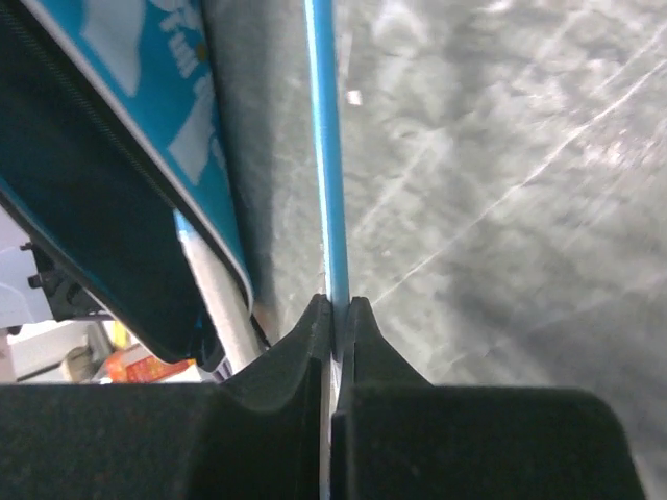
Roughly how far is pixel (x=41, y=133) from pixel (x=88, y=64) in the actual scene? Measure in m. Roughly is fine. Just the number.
0.10
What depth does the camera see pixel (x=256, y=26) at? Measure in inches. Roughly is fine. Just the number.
9
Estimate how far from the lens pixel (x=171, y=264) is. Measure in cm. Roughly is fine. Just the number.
34
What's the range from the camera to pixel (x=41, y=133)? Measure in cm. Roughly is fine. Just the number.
26
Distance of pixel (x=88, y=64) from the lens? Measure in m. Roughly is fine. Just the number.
0.19
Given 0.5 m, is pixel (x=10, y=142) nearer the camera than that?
Yes.
